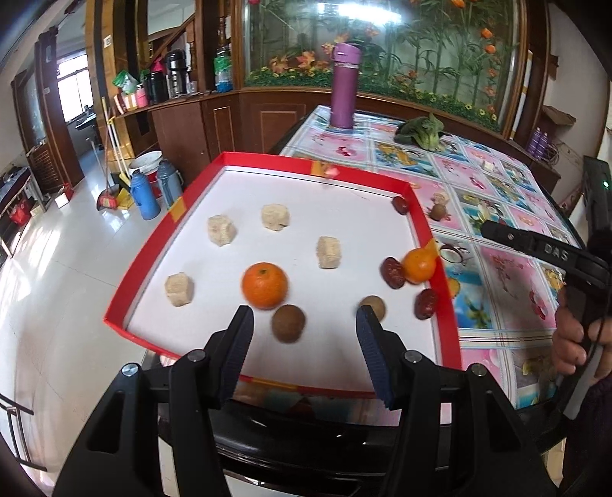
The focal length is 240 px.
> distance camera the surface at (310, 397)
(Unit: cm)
14.0cm.
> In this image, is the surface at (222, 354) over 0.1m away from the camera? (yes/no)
No.
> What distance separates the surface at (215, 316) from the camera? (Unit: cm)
16.7cm.
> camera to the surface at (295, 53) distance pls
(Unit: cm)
100.3cm.
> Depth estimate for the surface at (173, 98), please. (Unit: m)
1.168m.
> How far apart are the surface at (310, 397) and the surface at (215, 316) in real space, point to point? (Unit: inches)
3.6in.
